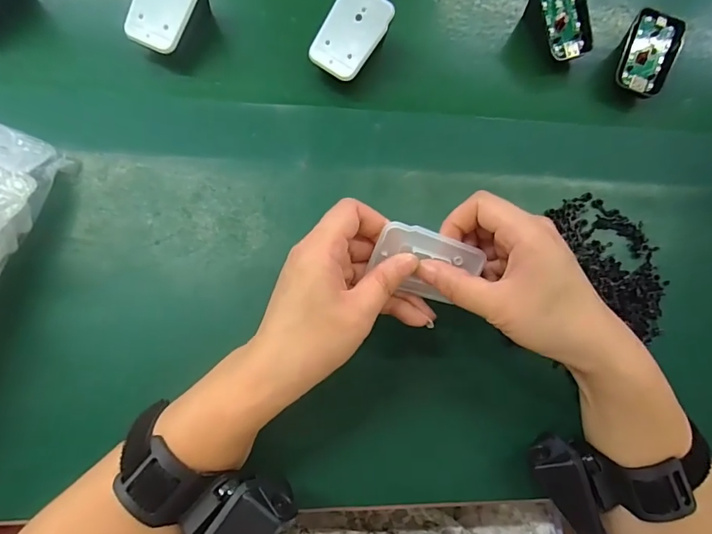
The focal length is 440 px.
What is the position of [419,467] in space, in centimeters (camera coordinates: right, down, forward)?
(4.5, 14.0, 30.4)

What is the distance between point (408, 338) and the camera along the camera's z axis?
1.058 ft

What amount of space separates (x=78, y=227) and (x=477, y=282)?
278 millimetres

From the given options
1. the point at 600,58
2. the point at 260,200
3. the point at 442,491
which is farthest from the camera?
the point at 600,58

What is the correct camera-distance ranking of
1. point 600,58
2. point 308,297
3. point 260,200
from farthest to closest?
1. point 600,58
2. point 260,200
3. point 308,297

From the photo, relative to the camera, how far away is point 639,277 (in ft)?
1.10

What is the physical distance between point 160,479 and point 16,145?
240 mm

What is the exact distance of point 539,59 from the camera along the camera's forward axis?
0.40 meters

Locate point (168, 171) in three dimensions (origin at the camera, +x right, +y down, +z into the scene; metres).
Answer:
(-0.139, -0.071, 0.337)

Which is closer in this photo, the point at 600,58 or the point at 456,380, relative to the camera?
the point at 456,380

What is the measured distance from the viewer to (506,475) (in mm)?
291

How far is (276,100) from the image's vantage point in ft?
1.18

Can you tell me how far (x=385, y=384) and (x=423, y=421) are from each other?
0.123 feet

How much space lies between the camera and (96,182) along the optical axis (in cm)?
33.0

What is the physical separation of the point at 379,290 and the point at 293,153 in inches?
5.97

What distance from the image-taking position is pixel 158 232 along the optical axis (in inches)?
12.88

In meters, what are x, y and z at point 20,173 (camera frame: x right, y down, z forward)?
(-0.216, -0.060, 0.298)

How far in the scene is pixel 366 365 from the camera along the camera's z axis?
0.32 m

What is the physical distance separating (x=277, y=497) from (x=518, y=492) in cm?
16.0

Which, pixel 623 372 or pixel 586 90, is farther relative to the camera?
pixel 586 90

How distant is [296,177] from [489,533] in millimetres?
370

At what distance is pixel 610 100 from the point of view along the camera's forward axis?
0.39 metres

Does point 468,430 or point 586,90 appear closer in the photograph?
point 468,430
